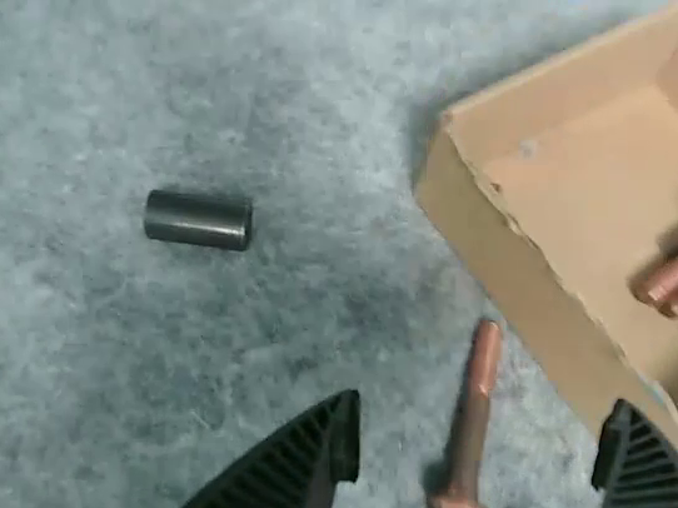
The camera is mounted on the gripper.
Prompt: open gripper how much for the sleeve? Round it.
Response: 2 centimetres

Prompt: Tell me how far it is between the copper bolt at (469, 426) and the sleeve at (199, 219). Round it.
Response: 12 centimetres

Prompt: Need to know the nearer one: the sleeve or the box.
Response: the sleeve

